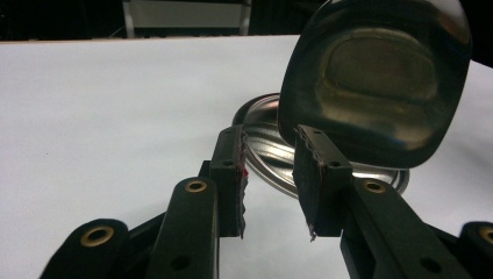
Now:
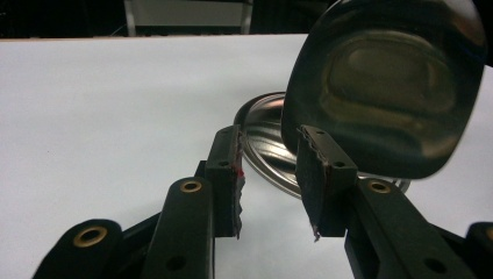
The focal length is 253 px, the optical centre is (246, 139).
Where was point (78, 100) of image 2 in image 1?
[77, 102]
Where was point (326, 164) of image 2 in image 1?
[321, 164]
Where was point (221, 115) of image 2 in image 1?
[220, 116]
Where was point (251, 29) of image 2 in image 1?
[250, 30]
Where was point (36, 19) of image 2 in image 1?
[35, 21]
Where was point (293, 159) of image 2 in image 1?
[291, 160]
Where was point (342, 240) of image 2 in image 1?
[338, 239]
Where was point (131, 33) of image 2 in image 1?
[130, 34]
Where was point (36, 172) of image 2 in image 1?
[36, 174]
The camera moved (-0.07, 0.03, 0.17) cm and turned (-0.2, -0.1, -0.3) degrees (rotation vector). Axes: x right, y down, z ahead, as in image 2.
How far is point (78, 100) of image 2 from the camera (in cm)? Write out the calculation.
Match in image 1: (77, 102)
Lens distortion: small
With the camera's turn undone = (77, 102) rotated by (0.2, 0.1, 0.3) degrees = (78, 100)
Disparity in x = 78 - 78 = 0 px, too small to triangulate
Depth: about 21.0 cm
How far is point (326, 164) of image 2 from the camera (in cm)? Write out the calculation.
Match in image 1: (321, 164)
Lens distortion: small
With the camera's turn undone = (321, 164) rotated by (0.2, 0.1, 0.3) degrees = (321, 164)
Disparity in x = 321 - 326 = -5 px, too small to triangulate
Depth: about 7.8 cm
